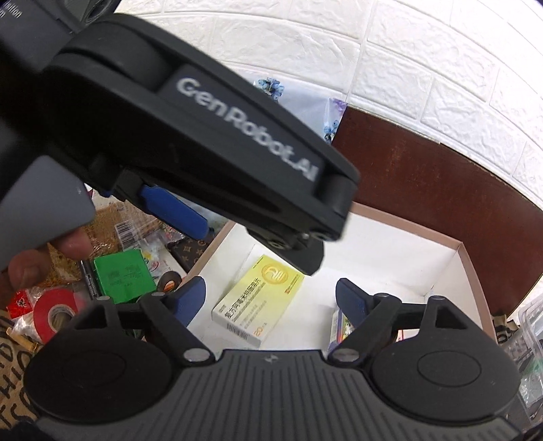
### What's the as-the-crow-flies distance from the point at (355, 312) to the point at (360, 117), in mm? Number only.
232

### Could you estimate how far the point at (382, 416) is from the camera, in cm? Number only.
3.5

